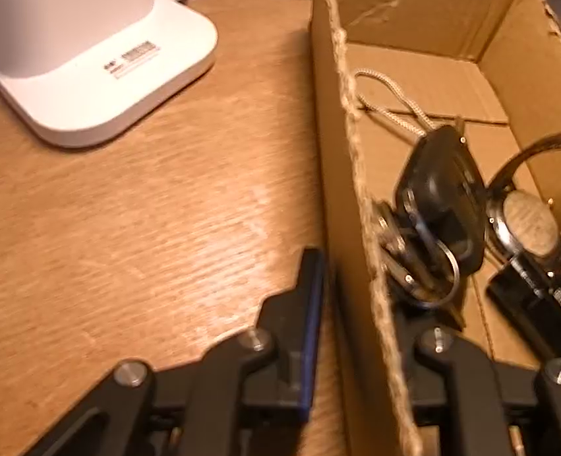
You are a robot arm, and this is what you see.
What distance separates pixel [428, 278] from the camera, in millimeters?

99 mm.

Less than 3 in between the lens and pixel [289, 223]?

No.

